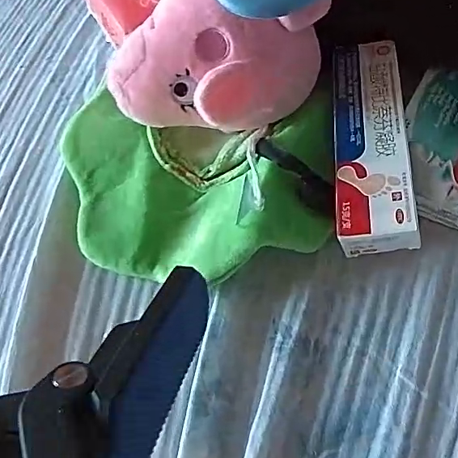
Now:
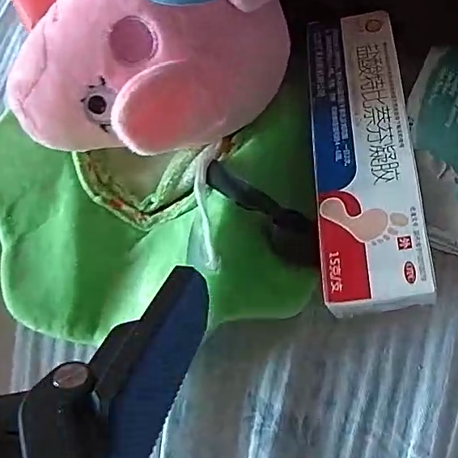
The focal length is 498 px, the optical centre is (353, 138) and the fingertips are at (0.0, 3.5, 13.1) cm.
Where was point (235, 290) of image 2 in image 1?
[274, 223]
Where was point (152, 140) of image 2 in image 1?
[224, 115]
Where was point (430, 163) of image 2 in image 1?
[421, 152]
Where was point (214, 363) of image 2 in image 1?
[248, 288]
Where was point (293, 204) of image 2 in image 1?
[318, 170]
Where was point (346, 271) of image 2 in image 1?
[353, 214]
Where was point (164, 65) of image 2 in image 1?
[234, 63]
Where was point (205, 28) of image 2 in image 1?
[263, 40]
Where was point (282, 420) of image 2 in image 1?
[297, 340]
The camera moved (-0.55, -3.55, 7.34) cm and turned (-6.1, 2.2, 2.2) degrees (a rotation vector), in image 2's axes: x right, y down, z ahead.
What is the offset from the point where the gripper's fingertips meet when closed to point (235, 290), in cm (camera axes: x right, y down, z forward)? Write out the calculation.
In image 1: (274, 223)
Lens distortion: large, but it has little effect on this depth
Without the rotation = (274, 223) rotated by (6.1, -2.2, -2.2) degrees = (258, 173)
Parallax in y = 173 − 290 = -117 px
Pixels from centre = 173 − 138 = 35 px
Depth = (focal length × move down − pixels from centre × move ahead) ÷ parallax = (498 × (-3.55) − 35 × 7.34) ÷ (-117) = (-1767.9 − 256.9) ÷ (-117) = -2024.8 ÷ (-117) = 17.3 cm
Right of the camera ≈ -4.3 cm
Down from the camera ≈ 5.6 cm
From the fingertips = (right, down, depth) − fingertips = (-4.3, 5.6, 17.3) − (0.0, 3.5, 13.1) = (-4.3, 2.1, 4.2) cm
Between the fingers? no
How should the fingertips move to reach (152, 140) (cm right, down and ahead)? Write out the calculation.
In image 1: (224, 115)
Lens distortion: large, but it has little effect on this depth
Without the rotation = (224, 115) rotated by (6.1, -2.2, -2.2) degrees = (200, 66)
Parallax in y = 66 − 140 = -74 px
Pixels from centre = 66 − 138 = -72 px
Depth = (focal length × move down − pixels from centre × move ahead) ÷ parallax = (498 × (-3.55) − (-72) × 7.34) ÷ (-74) = (-1767.9 − (-528.48)) ÷ (-74) = -1239.42 ÷ (-74) = 16.7 cm
Right of the camera ≈ -7.2 cm
Down from the camera ≈ 0.1 cm
From the fingertips = (right, down, depth) − fingertips = (-7.2, 0.1, 16.7) − (0.0, 3.5, 13.1) = (-7.2, -3.4, 3.6) cm
Between the fingers? no
